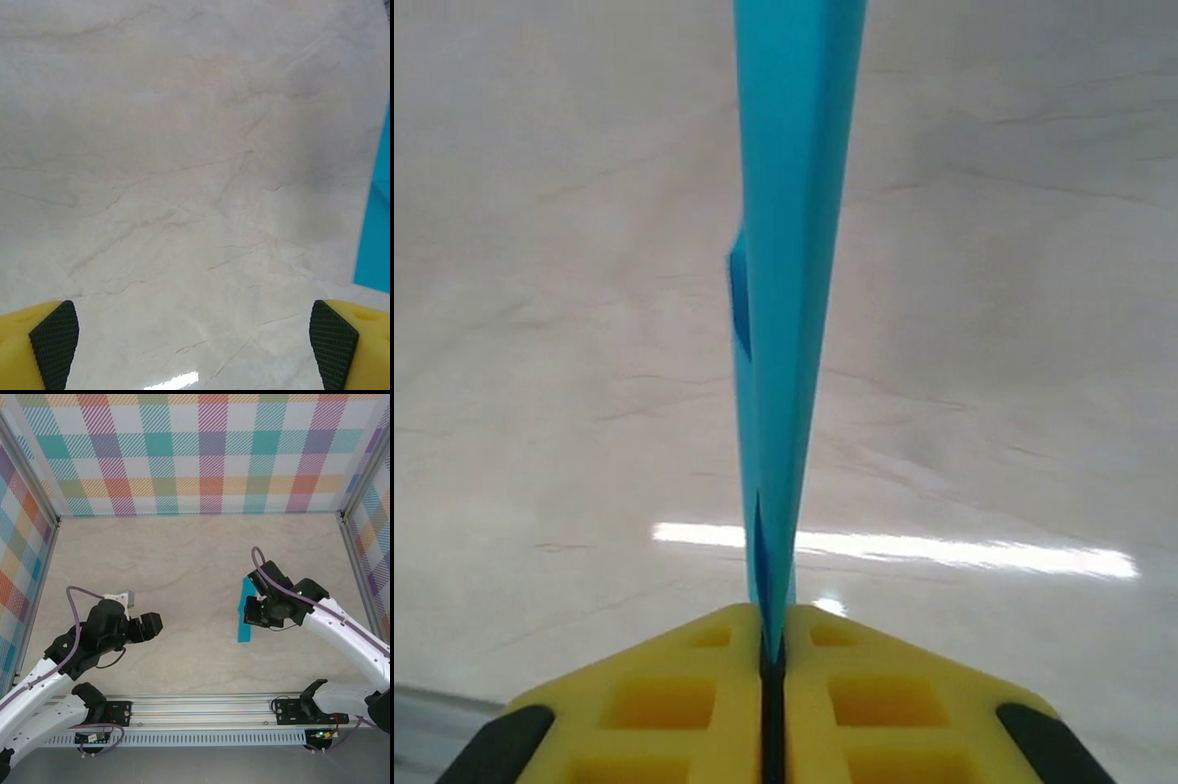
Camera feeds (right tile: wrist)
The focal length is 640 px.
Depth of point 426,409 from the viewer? about 12.4 in
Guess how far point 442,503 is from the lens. about 12.7 in
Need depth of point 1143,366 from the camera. about 8.6 in
